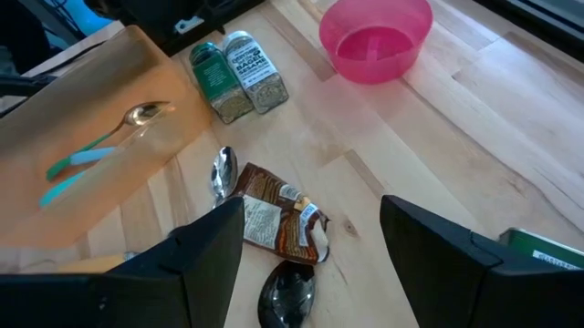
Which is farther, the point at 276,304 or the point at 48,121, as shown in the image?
the point at 48,121

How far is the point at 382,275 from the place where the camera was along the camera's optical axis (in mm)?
246

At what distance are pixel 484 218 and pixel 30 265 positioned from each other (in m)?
0.480

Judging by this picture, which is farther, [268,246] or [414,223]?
[268,246]

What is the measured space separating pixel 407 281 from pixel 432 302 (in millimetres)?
13

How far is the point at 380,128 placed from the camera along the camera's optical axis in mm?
309

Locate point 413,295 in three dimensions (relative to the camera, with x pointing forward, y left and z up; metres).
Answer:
(0.086, -0.036, -0.039)

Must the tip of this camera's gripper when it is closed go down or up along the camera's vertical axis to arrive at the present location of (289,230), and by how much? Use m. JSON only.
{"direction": "down", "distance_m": 0.041}

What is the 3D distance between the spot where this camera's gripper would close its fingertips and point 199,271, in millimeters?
53

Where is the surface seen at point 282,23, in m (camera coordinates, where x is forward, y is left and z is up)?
(0.427, 0.011, 0.200)

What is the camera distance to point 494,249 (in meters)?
0.066

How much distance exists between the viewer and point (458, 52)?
326 millimetres

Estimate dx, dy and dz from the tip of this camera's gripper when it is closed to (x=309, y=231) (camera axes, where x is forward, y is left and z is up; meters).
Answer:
(0.128, -0.005, -0.037)

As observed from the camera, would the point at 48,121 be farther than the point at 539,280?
Yes

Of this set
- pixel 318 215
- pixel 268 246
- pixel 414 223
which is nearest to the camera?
pixel 414 223

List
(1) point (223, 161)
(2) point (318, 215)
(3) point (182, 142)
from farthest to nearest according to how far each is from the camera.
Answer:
(3) point (182, 142)
(1) point (223, 161)
(2) point (318, 215)

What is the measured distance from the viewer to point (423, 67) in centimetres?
32.9

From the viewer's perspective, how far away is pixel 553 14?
0.993ft

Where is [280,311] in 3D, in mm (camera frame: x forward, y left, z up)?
(241, 8, -121)

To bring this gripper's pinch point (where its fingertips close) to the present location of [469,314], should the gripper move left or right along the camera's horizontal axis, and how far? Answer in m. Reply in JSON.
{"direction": "right", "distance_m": 0.028}

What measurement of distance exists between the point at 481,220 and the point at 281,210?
0.553 feet

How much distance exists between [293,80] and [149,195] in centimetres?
22.1

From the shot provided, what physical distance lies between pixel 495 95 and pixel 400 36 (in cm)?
12.6

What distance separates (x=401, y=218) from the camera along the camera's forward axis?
0.090 meters

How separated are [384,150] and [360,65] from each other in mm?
91

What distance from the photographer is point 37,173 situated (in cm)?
41.2

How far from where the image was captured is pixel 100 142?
391 mm
